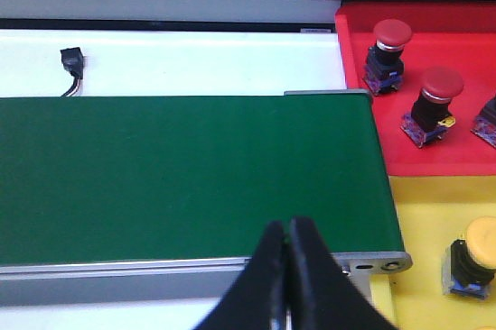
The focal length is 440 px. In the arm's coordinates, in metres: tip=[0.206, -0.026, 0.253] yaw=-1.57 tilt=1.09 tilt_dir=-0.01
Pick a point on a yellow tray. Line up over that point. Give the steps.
Yellow tray: pixel (425, 215)
Going straight down, the gripper lands: below the image
Gap right in the image ~ 0.117 m
Gap up in the image ~ 0.153 m
Image right, in the arm's axes = (cos(yaw), sin(yaw)) = (cos(-1.57), sin(-1.57)) = (0.001, -1.000)
Image up, in the arm's axes = (-sin(yaw), cos(yaw)) = (1.000, 0.001)
Move = gap right * image right + gap up * image up = 0.117 * (0.001, -1.000) + 0.153 * (1.000, 0.001) = (0.153, -0.117) m
Target = tip + move = (0.206, -0.026) + (0.153, -0.117) = (0.359, -0.143) m
Length of the move = sqrt(0.153**2 + (-0.117)**2) = 0.193 m
Lined up before moving (within 0.02 m)? 0.193 >= 0.02, so no
